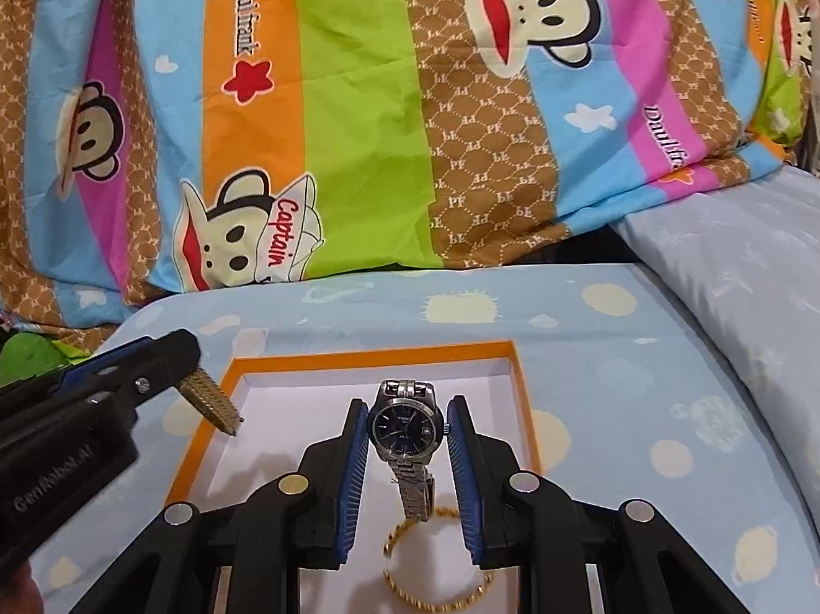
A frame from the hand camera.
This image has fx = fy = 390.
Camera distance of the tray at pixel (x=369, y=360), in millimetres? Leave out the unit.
264
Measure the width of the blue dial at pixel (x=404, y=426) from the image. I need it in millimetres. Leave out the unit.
19
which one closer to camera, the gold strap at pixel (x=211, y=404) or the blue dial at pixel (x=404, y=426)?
blue dial
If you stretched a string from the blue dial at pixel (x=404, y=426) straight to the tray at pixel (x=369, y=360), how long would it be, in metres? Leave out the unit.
0.155
